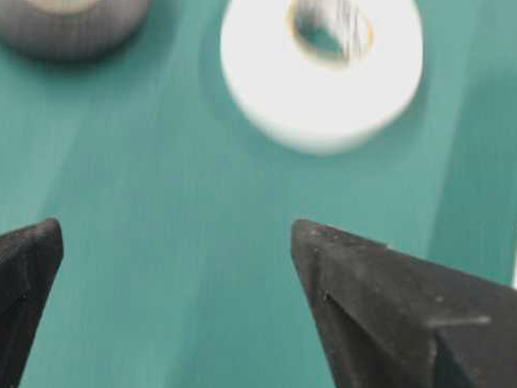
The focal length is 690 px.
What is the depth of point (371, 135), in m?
0.272
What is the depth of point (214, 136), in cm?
26.0
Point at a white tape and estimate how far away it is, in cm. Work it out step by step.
Position in the image: (319, 104)
Opposite edges: (221, 51), (422, 51)
Size in the image = 422 - 221 = 201 px
Physical size: about 7.7 cm
Depth = focal length * physical size / size in the image = 690 * 7.7 / 201 = 26.4 cm
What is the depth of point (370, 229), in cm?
26.0
